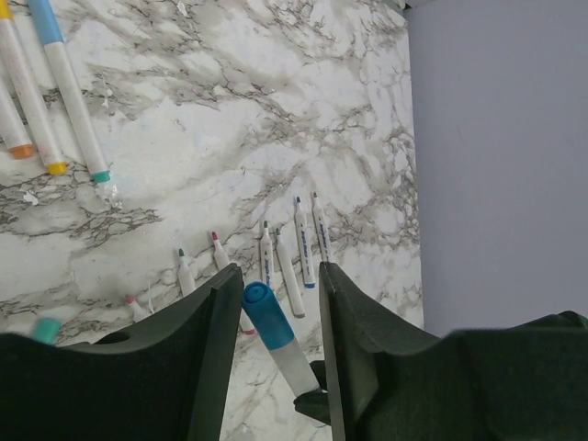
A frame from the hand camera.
**Question:** Distance-wise, which is closer to the fingertips: the orange cap at (21,152) or the blue cap at (260,303)?
**Answer:** blue cap

